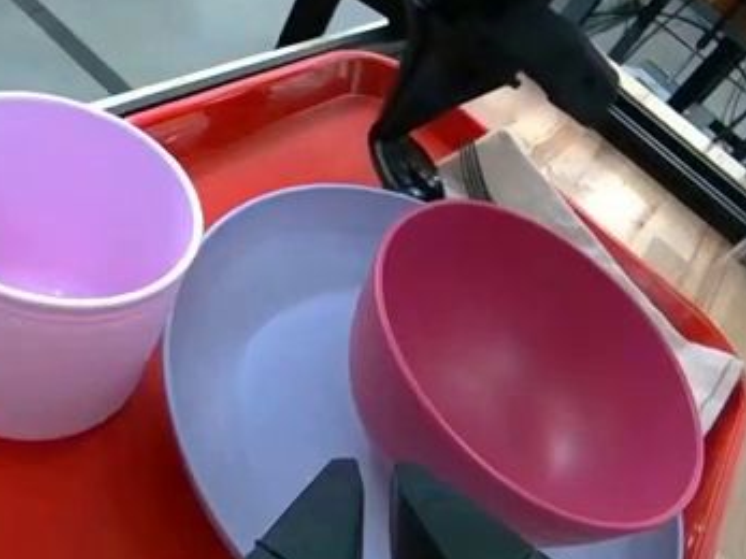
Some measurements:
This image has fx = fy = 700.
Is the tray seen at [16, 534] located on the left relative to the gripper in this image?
Yes.
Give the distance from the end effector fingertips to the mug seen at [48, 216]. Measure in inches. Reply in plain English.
Straight-line range from the fingertips to the mug seen at [48, 216]: 7.7 in.
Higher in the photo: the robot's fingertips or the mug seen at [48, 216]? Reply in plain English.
In the photo, the mug seen at [48, 216] appears higher than the robot's fingertips.
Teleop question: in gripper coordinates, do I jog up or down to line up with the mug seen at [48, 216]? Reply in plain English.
To aim directly at the mug seen at [48, 216], the end effector must shift, in its own frame, up.
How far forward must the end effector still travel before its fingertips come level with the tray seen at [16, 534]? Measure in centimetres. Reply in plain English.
The axial distance from the jaws to the tray seen at [16, 534] is 10.7 cm.
